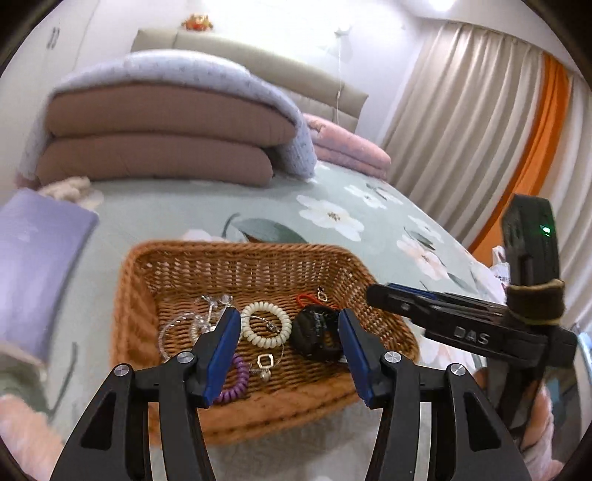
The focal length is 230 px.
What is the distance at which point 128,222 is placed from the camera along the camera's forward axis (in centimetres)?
29.4

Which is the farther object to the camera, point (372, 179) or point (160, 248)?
point (372, 179)

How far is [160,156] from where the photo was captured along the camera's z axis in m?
0.388

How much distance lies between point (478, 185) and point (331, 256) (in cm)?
170.2

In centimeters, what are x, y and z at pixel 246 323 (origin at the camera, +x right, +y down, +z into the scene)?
(-4.4, 6.8, 21.2)

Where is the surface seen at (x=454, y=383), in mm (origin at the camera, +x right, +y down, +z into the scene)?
(56, 44, 54)

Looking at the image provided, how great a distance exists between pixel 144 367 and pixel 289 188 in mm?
576

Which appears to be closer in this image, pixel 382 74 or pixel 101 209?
pixel 101 209

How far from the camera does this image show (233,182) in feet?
1.739

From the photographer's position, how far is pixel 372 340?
86 millimetres

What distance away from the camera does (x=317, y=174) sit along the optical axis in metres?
0.872

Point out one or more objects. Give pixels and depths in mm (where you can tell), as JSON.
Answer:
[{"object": "wicker basket", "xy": [133, 296], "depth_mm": 156}, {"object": "flowered bedspread", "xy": [370, 192]}]

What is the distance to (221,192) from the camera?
47.0cm

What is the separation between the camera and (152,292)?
0.661ft

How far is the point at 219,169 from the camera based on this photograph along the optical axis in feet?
1.578

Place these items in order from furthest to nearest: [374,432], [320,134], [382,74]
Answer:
[382,74] → [320,134] → [374,432]

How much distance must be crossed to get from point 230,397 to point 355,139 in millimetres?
1350

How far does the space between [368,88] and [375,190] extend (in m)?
1.383
